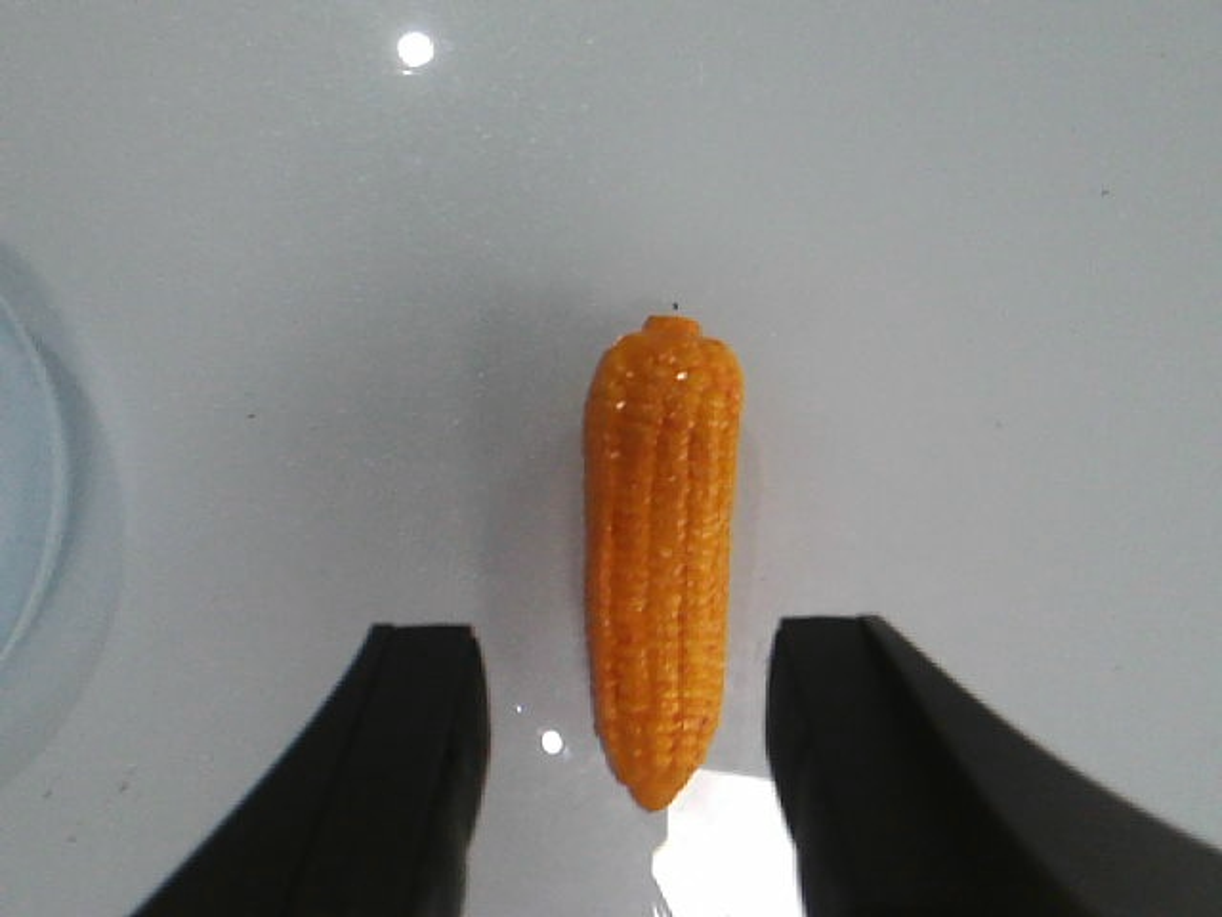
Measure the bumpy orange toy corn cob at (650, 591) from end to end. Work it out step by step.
Physical span ≈ 13.6 cm
Endpoints: (637, 800), (669, 316)
Span in pixels = √((669 − 637)² + (800 − 316)²) = 485 px
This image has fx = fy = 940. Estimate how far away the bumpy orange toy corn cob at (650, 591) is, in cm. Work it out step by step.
Distance from the camera = focal length × physical span / span in pixels = 940 × 13.6 / 485 = 26.4 cm
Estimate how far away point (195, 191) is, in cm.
31.1
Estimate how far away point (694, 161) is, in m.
0.31
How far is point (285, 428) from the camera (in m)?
0.30
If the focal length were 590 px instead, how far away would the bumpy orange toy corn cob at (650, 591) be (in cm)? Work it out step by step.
Distance from the camera = focal length × physical span / span in pixels = 590 × 13.6 / 485 = 16.5 cm
